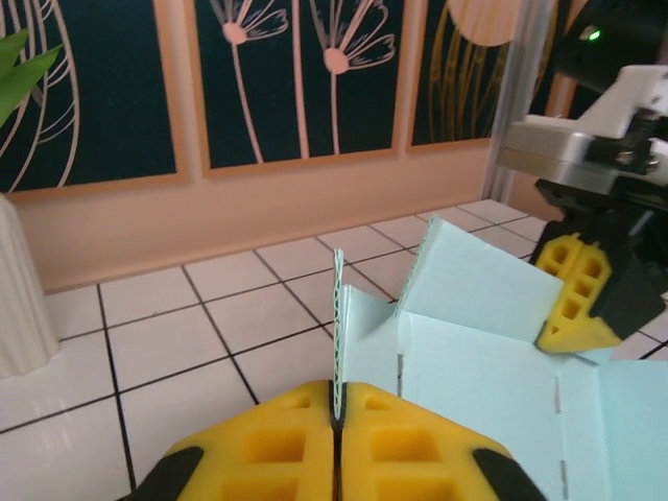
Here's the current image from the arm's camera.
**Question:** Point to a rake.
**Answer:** I can't see the rake here.

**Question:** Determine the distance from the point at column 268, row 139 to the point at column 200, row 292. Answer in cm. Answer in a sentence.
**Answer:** I get 23.6 centimeters.

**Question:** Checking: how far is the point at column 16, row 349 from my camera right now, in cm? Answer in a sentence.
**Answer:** The point at column 16, row 349 sits about 35.0 centimeters away.

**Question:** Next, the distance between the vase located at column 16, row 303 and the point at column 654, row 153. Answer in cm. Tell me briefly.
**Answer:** 44.3 centimeters

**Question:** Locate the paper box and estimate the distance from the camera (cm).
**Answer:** column 480, row 365, 19.0 centimeters

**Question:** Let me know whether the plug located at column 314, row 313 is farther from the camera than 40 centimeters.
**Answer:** This image doesn't seem to have a plug in it.

